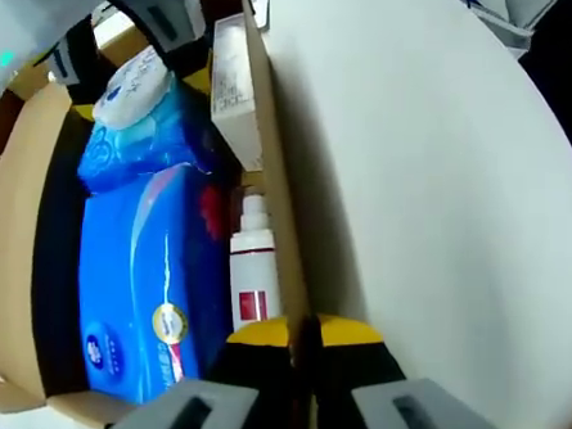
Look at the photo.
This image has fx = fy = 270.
So how far away from us is the spot at (x=144, y=284) in this picture?
12.2 cm
So how far away from us is the spot at (x=445, y=253) in this picture?
15.0 cm
So how far away from us is the spot at (x=157, y=280) in this picture?
12.1 cm
So how far away from us is the spot at (x=346, y=72) in this picture?
21.5 cm
So how far away from us is the spot at (x=197, y=134) in this picture?
15.1 cm
So how far away from us is the spot at (x=402, y=105) in this picture?
19.1 cm
How far does the spot at (x=180, y=215) lie from the point of view of this shot?
13.4 cm
Please determine how far apart the spot at (x=346, y=72) and the spot at (x=144, y=284) are.
22.7 cm
